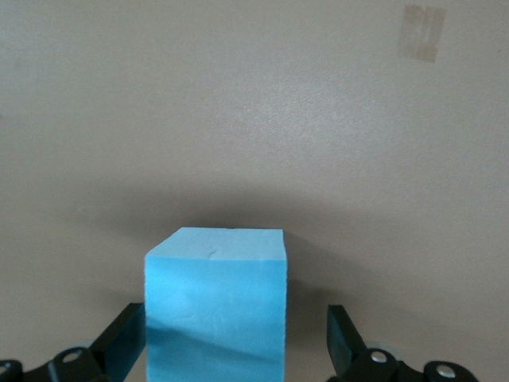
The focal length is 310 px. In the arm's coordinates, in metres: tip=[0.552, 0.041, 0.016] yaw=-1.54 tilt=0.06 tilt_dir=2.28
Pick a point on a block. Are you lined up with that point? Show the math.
Block: at (215, 310)
Spot straight below the gripper: (237, 311)
Error right in the image ≈ -0.005 m
Error up in the image ≈ 0.020 m
Image right, in the arm's axes = (cos(yaw), sin(yaw)) = (cos(-1.54), sin(-1.54)) = (0.031, -1.000)
Image up, in the arm's axes = (-sin(yaw), cos(yaw)) = (1.000, 0.031)
Move = error right × image right + error up × image up = -0.005 × (0.031, -1.000) + 0.020 × (1.000, 0.031) = (0.020, 0.006) m
Target = tip + move = (0.552, 0.041) + (0.020, 0.006) = (0.572, 0.047) m
Distance to move = √(0.020² + 0.006²) = 0.021 m
Lined up (within 0.02 m)? 0.021 ≥ 0.02, so no
